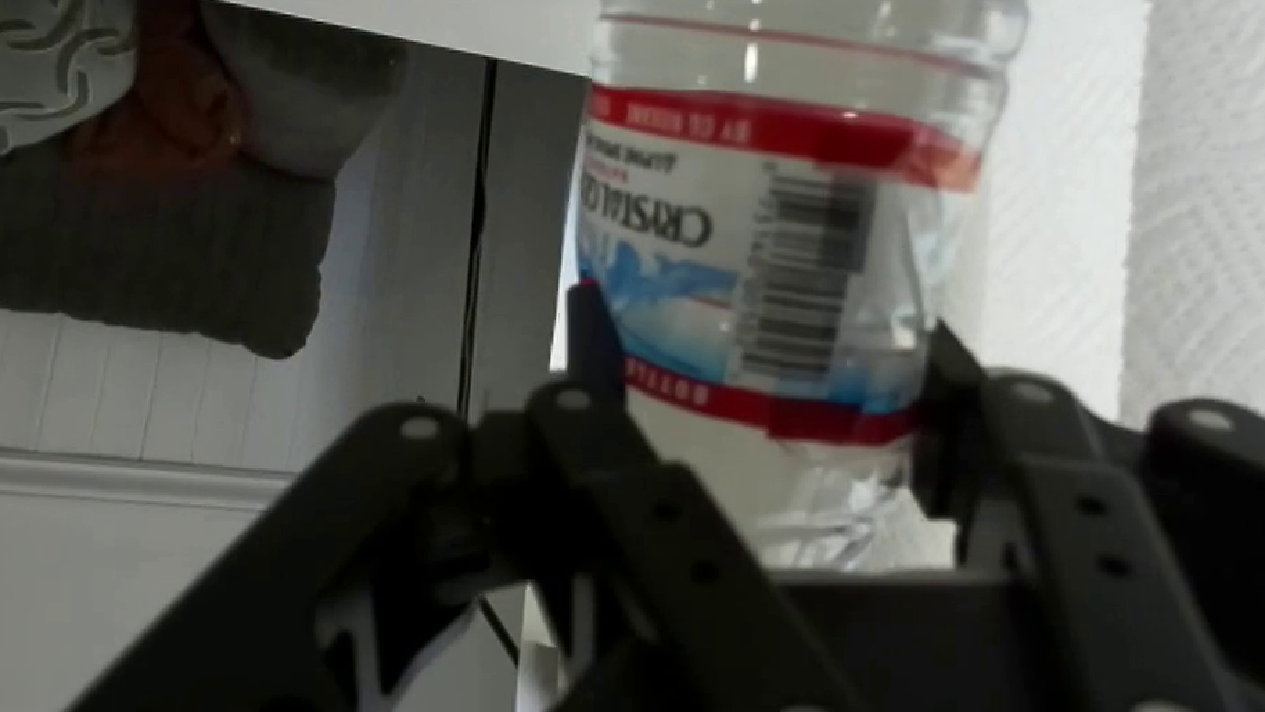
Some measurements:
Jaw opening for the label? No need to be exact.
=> 5 centimeters
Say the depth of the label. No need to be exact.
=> 13 centimeters
